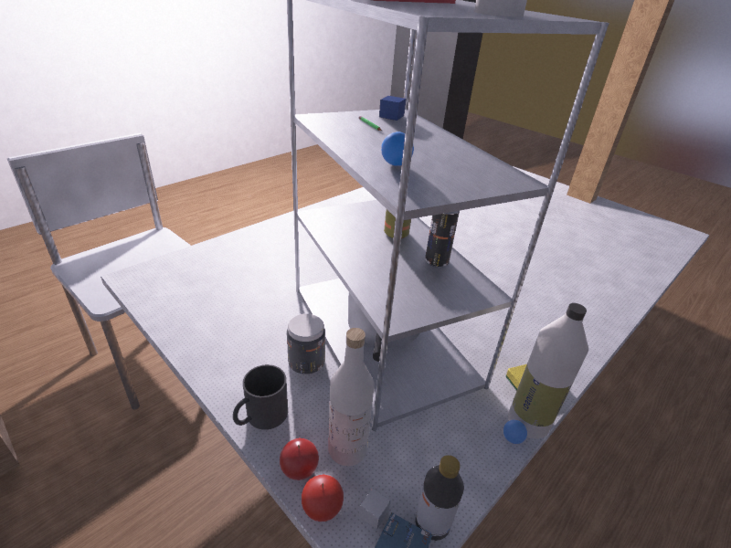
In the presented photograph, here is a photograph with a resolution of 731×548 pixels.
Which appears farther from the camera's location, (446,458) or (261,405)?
(261,405)

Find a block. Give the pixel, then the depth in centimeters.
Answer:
(392, 108), 99.1 centimeters

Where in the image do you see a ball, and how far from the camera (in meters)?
(394, 148), 0.733 meters

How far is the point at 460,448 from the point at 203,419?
3.620ft

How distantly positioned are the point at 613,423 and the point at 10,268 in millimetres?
2945

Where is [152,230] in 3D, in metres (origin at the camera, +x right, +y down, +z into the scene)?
(-0.877, -0.178, 1.822)

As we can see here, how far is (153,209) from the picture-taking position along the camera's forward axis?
5.815 feet

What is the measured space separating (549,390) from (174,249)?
4.709 ft

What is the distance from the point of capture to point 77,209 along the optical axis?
1571 mm

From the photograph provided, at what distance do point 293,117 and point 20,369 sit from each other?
1.621 metres

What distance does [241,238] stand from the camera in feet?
4.875

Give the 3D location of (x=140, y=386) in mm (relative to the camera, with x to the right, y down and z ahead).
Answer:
(-883, 442, 1736)

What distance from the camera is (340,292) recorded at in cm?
125.3

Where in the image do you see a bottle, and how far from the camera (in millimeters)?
[550, 372], 810 millimeters

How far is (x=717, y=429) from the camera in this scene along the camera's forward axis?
1.743 meters

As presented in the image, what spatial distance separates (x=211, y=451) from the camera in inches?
60.19

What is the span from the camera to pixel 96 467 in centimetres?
145.7

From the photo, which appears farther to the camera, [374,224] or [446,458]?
[374,224]

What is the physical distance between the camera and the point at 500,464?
2.820 ft

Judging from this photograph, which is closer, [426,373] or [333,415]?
[333,415]
